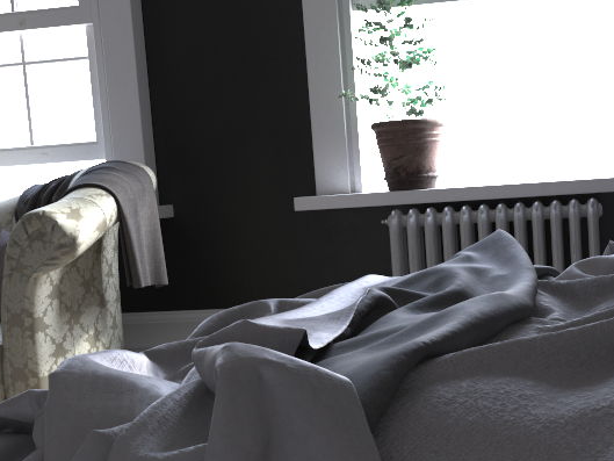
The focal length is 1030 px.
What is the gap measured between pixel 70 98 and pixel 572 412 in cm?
493

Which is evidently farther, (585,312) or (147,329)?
(147,329)

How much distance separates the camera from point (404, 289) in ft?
7.06

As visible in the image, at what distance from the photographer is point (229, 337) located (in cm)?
145

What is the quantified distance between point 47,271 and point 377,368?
9.65 ft

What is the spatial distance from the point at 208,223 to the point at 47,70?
123 centimetres

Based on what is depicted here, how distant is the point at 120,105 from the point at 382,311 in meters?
3.86

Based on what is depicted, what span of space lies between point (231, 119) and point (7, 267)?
5.93 ft

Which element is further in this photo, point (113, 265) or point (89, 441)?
point (113, 265)

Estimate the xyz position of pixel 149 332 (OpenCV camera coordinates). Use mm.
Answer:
(-872, 571, 5809)

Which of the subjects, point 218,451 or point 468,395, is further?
point 468,395

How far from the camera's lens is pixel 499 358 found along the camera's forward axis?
148 cm

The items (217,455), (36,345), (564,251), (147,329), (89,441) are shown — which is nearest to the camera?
(217,455)

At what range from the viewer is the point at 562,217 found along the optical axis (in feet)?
16.0

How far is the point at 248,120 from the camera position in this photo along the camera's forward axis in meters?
5.59

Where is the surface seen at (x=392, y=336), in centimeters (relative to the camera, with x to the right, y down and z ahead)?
(14, 17, 167)

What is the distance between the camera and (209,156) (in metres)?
5.67

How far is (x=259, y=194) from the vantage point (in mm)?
5600

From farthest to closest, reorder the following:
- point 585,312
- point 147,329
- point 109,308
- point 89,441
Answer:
point 147,329
point 109,308
point 585,312
point 89,441

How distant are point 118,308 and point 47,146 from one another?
4.69ft

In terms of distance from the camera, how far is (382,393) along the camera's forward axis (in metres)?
1.32

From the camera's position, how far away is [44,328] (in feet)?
13.7

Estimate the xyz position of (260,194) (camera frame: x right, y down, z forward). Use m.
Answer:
(-0.25, -0.19, 5.60)
